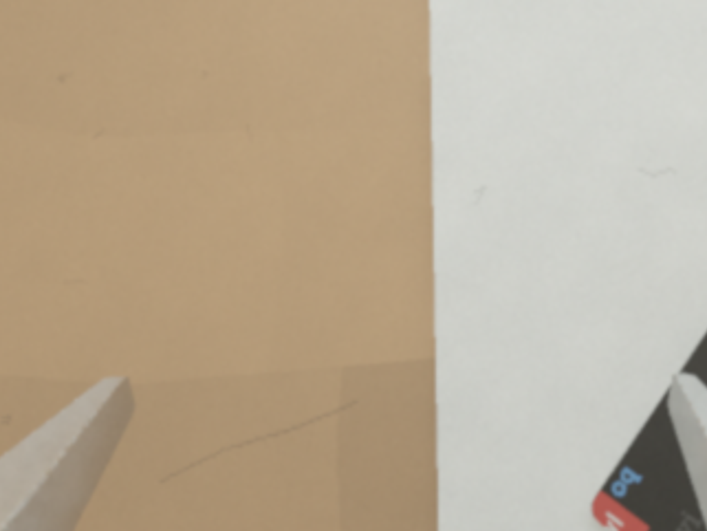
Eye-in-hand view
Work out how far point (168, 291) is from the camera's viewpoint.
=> Approximately 16.6 cm.
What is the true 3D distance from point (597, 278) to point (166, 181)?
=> Approximately 9.5 cm.
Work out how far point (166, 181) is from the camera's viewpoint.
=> Approximately 17.0 cm.
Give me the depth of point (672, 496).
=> Approximately 13.8 cm.
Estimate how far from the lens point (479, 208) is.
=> Approximately 15.4 cm.
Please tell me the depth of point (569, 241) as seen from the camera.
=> Approximately 14.9 cm.
